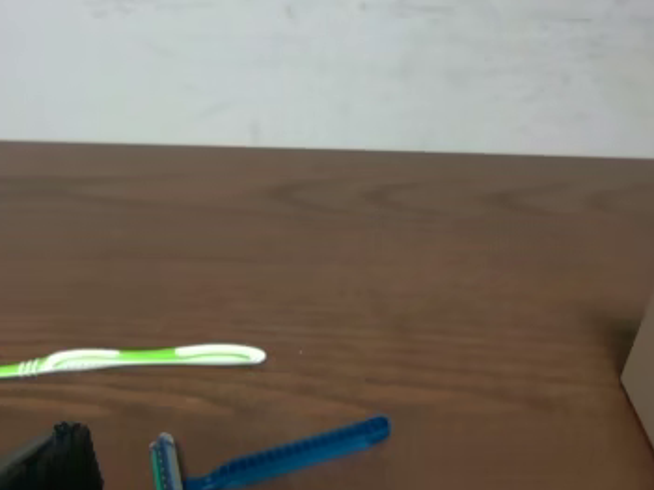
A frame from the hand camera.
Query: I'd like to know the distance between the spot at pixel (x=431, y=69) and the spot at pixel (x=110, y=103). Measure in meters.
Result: 0.312 meters
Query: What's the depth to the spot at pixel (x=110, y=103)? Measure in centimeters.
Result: 59.9 centimeters
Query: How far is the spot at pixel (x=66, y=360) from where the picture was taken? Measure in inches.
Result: 14.0 inches
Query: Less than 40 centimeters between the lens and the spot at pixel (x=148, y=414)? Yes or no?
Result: Yes
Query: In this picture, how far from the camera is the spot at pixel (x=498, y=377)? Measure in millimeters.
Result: 349 millimeters
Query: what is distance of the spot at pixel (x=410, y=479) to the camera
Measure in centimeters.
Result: 29.0 centimeters
